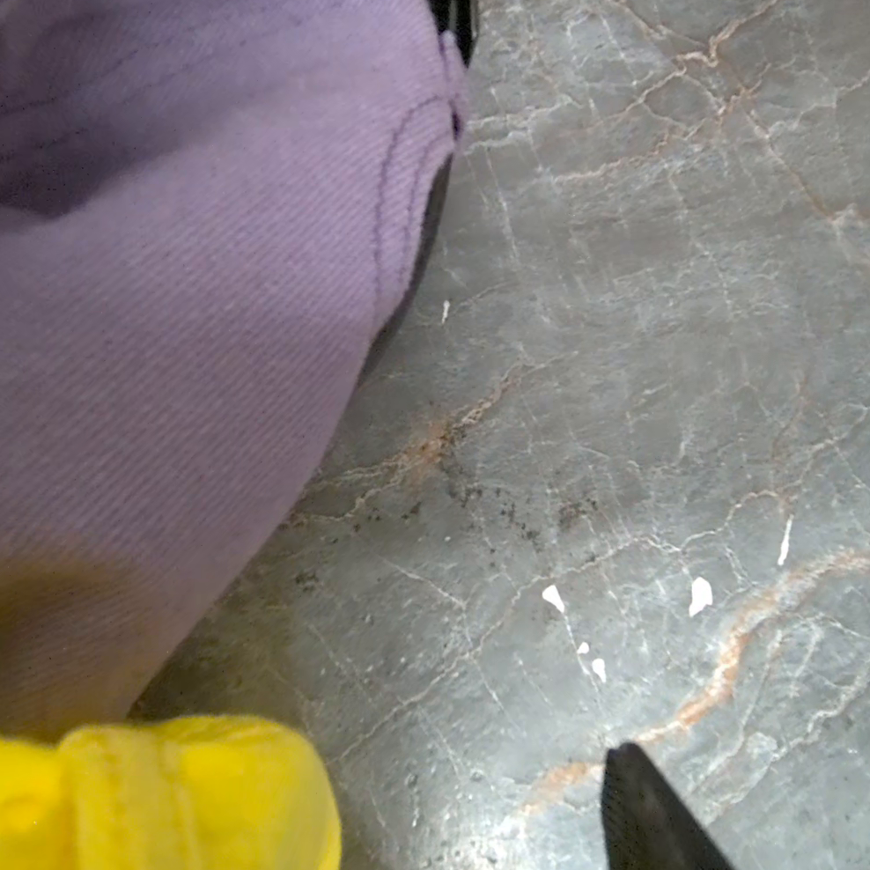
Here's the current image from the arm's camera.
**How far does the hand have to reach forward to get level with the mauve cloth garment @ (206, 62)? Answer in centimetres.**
7.9 cm

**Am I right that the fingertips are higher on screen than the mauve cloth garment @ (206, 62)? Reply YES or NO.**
NO

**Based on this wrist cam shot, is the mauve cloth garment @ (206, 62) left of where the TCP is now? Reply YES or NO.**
YES

